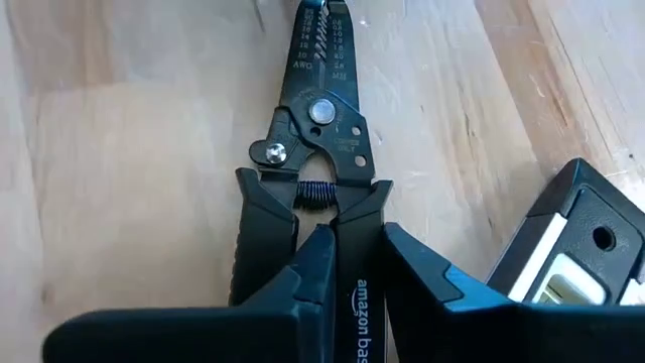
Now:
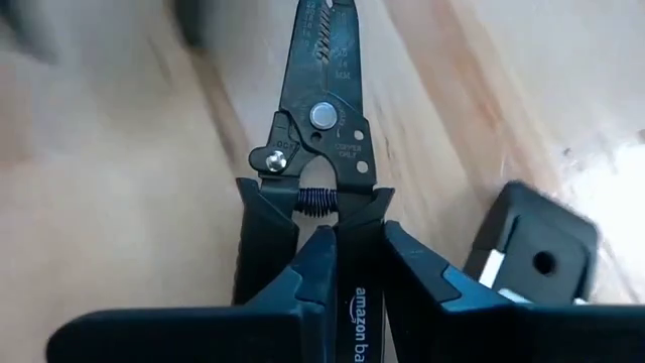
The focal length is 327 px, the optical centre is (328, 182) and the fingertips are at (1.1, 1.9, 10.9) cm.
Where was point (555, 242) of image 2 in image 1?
[615, 222]
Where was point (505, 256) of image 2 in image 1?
[567, 222]
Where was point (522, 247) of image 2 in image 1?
[583, 219]
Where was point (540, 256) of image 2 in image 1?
[600, 231]
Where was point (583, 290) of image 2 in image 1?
[638, 272]
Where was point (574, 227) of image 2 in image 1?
[632, 213]
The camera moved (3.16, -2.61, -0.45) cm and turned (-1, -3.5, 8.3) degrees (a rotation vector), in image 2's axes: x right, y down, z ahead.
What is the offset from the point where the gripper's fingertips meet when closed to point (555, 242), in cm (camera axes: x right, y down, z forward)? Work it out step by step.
Match in image 1: (615, 222)
Lens distortion: small
Corrected for the turn = (615, 222) rotated by (1, 3.5, -8.3) degrees = (655, 173)
Disparity in x = 655 - 555 = 100 px
Pixels from centre = 655 - 328 = 327 px
Depth = (focal length · move right - pixels from centre · move ahead) / disparity = (327 · 3.16 - 327 · (-0.45)) / 100 = (1033.32 - (-147.15)) / 100 = 1180.47 / 100 = 11.8 cm
Right of the camera = (x - centre x) · depth / focal length = (555 - 328) · 11.8 / 327 = 8.2 cm
Down from the camera = (y - centre y) · depth / focal length = (242 - 182) · 11.8 / 327 = 2.2 cm
Offset = (right, down, depth) - fingertips = (8.2, 2.2, 11.8) - (1.1, 1.9, 10.9) = (7.1, 0.3, 0.9) cm
Would the fingertips close on that exact spot? no
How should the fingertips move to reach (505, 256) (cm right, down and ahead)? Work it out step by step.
Match in image 1: (567, 222)
Lens distortion: small
Corrected for the turn = (567, 222) rotated by (1, 3.5, -8.3) degrees = (602, 180)
Disparity in x = 602 - 505 = 97 px
Pixels from centre = 602 - 328 = 274 px
Depth = (focal length · move right - pixels from centre · move ahead) / disparity = (327 · 3.16 - 274 · (-0.45)) / 97 = (1033.32 - (-123.3)) / 97 = 1156.62 / 97 = 11.9 cm
Right of the camera = (x - centre x) · depth / focal length = (505 - 328) · 11.9 / 327 = 6.4 cm
Down from the camera = (y - centre y) · depth / focal length = (256 - 182) · 11.9 / 327 = 2.7 cm
Offset = (right, down, depth) - fingertips = (6.4, 2.7, 11.9) - (1.1, 1.9, 10.9) = (5.3, 0.8, 1.0) cm
Would the fingertips close on that exact spot? no
